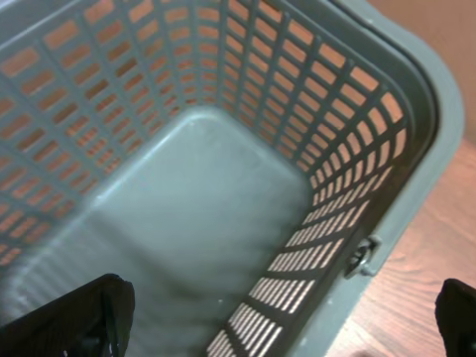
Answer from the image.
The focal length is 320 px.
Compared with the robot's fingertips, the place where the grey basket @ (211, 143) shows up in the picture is higher.
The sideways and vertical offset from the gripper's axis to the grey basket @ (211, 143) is 10.1 centimeters left and 8.6 centimeters down.
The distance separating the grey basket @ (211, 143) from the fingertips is 39.1 centimeters.
